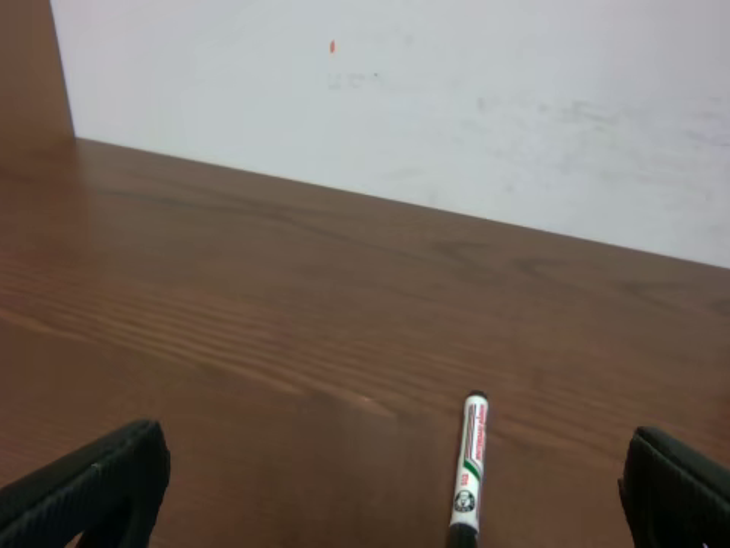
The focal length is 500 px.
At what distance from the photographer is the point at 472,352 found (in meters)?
0.39

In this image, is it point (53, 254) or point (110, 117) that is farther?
point (110, 117)

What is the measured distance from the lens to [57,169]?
0.65 meters

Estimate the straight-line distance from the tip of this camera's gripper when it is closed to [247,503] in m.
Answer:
0.20

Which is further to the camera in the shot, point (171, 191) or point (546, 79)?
point (171, 191)

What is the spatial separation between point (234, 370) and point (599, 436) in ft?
0.84

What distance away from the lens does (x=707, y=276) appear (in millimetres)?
537

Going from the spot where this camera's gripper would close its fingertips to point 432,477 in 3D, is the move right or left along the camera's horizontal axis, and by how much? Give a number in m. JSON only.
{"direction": "right", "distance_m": 0.035}

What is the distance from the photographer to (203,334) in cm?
38.6

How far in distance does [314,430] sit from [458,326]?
165 millimetres

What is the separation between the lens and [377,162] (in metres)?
0.63

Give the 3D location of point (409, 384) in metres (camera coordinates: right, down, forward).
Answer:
(0.033, 0.079, 0.355)

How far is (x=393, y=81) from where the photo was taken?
57.5cm

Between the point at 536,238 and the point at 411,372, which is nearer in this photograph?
the point at 411,372

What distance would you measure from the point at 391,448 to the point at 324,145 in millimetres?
439

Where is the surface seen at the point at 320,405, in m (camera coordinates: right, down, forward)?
(-0.029, 0.088, 0.331)

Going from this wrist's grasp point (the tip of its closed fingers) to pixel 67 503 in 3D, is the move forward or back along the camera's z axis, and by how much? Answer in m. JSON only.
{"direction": "back", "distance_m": 0.025}

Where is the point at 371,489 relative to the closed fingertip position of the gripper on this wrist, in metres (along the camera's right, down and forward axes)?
(-0.001, 0.088, 0.183)

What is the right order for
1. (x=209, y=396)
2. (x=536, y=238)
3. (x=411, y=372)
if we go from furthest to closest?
(x=536, y=238)
(x=411, y=372)
(x=209, y=396)

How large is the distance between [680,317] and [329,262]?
34.9 centimetres

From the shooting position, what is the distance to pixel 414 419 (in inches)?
12.84

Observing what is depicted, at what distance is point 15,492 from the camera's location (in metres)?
0.07

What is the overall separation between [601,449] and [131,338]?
342 mm

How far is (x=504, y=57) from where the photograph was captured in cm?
52.6

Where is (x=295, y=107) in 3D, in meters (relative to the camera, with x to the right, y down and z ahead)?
(-0.087, -0.210, 0.629)

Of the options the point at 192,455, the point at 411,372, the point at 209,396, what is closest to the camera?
the point at 192,455

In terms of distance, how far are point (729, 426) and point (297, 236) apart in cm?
42.2
